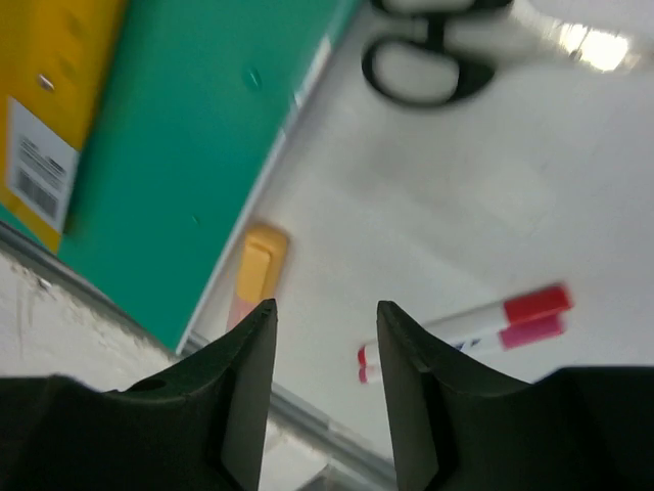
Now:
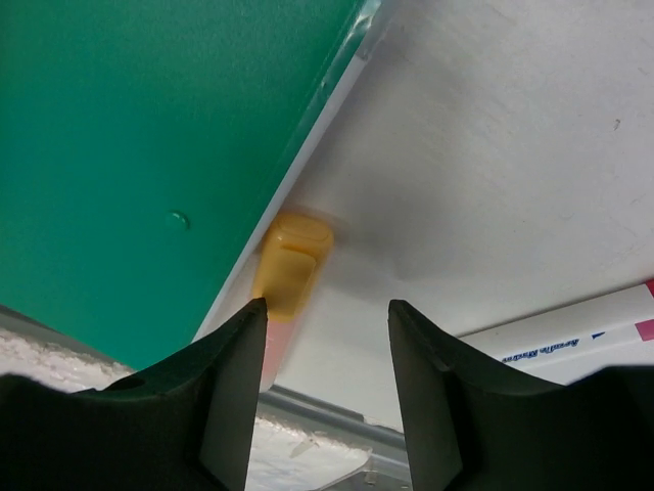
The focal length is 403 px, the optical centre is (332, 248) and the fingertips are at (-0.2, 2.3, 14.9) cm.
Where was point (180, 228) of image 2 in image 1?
[194, 226]
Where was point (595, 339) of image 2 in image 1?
[474, 345]
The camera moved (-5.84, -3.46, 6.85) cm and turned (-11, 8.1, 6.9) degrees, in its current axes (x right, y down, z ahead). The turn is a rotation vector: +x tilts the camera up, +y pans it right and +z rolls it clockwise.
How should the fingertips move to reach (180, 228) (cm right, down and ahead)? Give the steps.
Match in image 1: (194, 226)
Lens distortion: small
Corrected for the turn = (194, 226) rotated by (11, -8.1, -6.9) degrees = (115, 165)
Disparity in x = 115 - 180 = -65 px
Pixels from centre = 115 - 332 = -217 px
Depth = (focal length * move right - pixels from centre * move ahead) / disparity = (403 * (-5.84) - (-217) * 6.85) / (-65) = (-2353.52 - (-1486.45)) / (-65) = -867.07 / (-65) = 13.3 cm
Right of the camera = (x - centre x) * depth / focal length = (180 - 332) * 13.3 / 403 = -5.0 cm
Down from the camera = (y - centre y) * depth / focal length = (228 - 248) * 13.3 / 403 = -0.7 cm
From the fingertips = (right, down, depth) - fingertips = (-5.0, -0.7, 13.3) - (-0.2, 2.3, 14.9) = (-4.8, -3.0, -1.6) cm
Between the fingers? no
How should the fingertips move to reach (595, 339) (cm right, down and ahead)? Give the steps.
Match in image 1: (474, 345)
Lens distortion: small
Corrected for the turn = (474, 345) rotated by (11, -8.1, -6.9) degrees = (415, 251)
Disparity in x = 415 - 595 = -180 px
Pixels from centre = 415 - 332 = 83 px
Depth = (focal length * move right - pixels from centre * move ahead) / disparity = (403 * (-5.84) - 83 * 6.85) / (-180) = (-2353.52 - 568.55) / (-180) = -2922.07 / (-180) = 16.2 cm
Right of the camera = (x - centre x) * depth / focal length = (595 - 332) * 16.2 / 403 = 10.6 cm
Down from the camera = (y - centre y) * depth / focal length = (339 - 248) * 16.2 / 403 = 3.7 cm
From the fingertips = (right, down, depth) - fingertips = (10.6, 3.7, 16.2) - (-0.2, 2.3, 14.9) = (10.8, 1.4, 1.3) cm
Between the fingers? no
